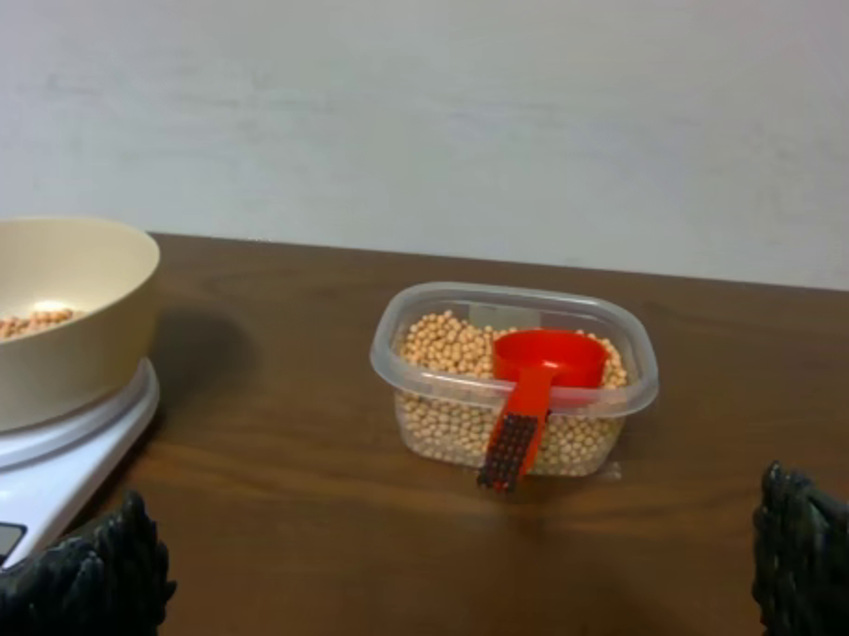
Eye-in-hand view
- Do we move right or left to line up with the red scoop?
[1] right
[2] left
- 1
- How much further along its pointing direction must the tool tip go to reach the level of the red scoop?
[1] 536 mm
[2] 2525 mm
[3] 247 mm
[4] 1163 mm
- 3
